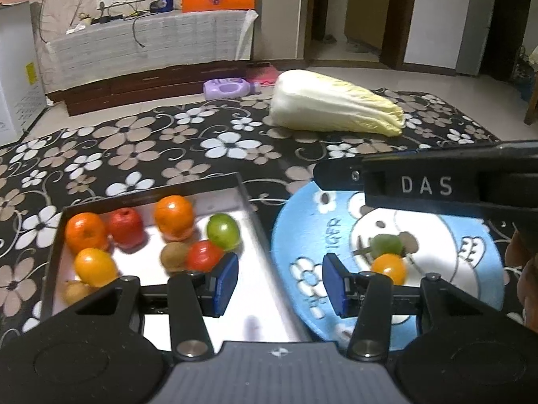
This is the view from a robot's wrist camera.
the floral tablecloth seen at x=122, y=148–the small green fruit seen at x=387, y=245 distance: 36.2 centimetres.
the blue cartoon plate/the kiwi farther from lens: The blue cartoon plate.
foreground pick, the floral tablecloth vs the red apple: The red apple.
